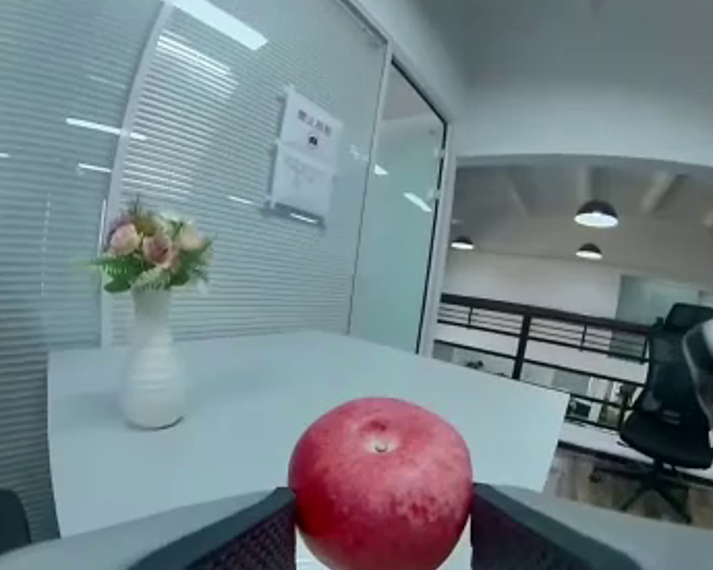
What's the range from the camera to the apple near <382, 492>? -> 0.08 m.
Between pixel <287, 193> and pixel <421, 285>, which is further from where the shot was taken? -> Pixel <421, 285>.
Tell which is farther away: pixel <115, 212> or pixel <183, 195>. -> Pixel <183, 195>.
